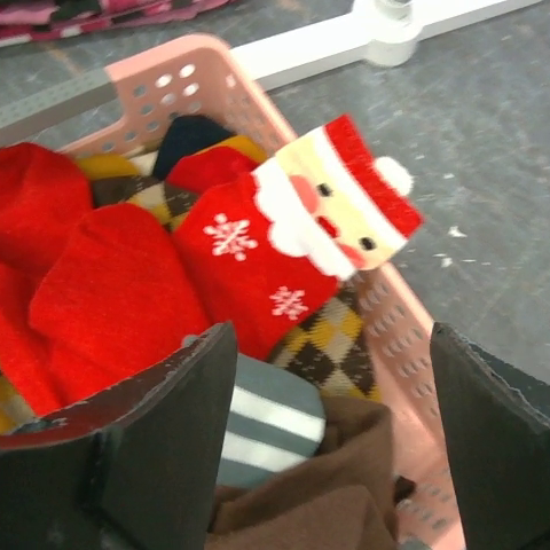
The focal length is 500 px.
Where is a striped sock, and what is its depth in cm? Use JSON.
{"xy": [273, 430], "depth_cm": 20.7}
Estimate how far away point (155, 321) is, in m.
0.204
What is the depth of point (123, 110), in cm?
30.1
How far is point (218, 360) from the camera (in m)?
0.125
